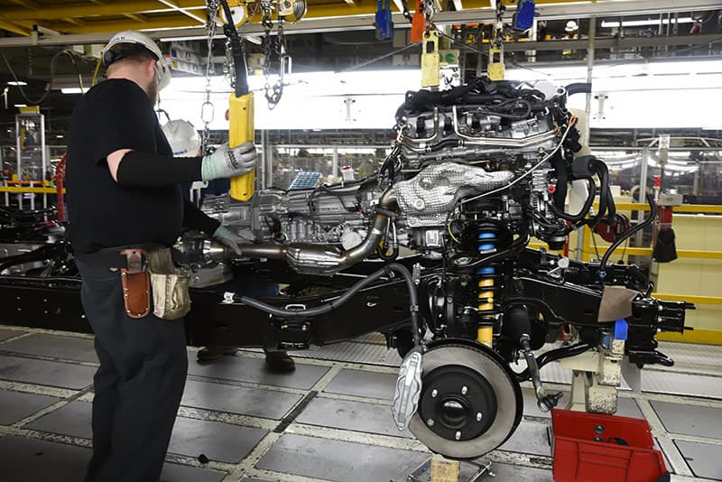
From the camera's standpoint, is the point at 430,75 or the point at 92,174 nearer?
the point at 92,174

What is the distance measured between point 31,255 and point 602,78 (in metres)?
6.55

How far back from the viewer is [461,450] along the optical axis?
215cm

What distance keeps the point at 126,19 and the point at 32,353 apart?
2899 mm

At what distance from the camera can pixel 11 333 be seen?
16.3ft

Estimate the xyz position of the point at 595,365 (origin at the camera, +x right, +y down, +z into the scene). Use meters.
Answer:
(1.19, 0.63, 2.80)

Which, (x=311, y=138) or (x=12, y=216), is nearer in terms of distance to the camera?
(x=12, y=216)

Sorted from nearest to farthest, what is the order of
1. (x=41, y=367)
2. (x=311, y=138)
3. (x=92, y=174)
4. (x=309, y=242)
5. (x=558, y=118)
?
(x=92, y=174)
(x=558, y=118)
(x=309, y=242)
(x=41, y=367)
(x=311, y=138)

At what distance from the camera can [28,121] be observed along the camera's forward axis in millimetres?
8586

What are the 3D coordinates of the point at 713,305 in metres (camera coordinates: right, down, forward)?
(3.06, 0.56, 4.80)

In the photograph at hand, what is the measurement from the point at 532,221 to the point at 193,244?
168 centimetres

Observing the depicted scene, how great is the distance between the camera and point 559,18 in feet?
12.2

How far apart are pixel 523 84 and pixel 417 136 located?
0.56m

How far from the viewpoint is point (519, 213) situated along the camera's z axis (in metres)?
2.53

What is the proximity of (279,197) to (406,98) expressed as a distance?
116cm

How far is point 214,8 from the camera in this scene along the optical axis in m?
2.25

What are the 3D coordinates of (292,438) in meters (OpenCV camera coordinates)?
(-0.38, 1.09, 3.05)

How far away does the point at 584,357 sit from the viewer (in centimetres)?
283

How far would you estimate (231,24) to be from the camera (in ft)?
7.20

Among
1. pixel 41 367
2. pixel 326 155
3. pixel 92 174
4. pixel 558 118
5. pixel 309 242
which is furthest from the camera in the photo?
pixel 326 155

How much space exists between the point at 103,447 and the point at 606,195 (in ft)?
8.13

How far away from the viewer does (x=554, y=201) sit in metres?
2.49
